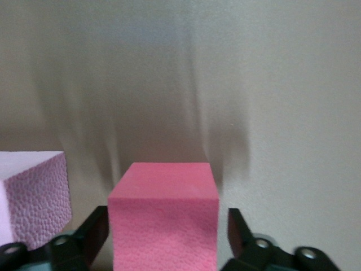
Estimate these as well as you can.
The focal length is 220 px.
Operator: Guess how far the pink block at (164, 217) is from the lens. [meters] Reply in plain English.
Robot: Looking through the camera, the pink block at (164, 217) is about 0.117 meters away.
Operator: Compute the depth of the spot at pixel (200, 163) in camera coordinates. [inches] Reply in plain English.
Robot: The depth of the spot at pixel (200, 163) is 6.7 inches.
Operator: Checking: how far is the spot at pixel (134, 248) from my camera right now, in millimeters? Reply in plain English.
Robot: In camera coordinates, the spot at pixel (134, 248) has a depth of 117 millimeters.
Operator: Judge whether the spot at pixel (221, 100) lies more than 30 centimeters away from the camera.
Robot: No
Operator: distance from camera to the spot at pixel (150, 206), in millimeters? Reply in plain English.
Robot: Relative to the camera, the spot at pixel (150, 206) sits at a depth of 114 millimeters.
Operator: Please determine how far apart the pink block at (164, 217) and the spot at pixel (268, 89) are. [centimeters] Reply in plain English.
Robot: Measured in 3D, the distance from the pink block at (164, 217) to the spot at pixel (268, 89) is 11.3 centimeters.
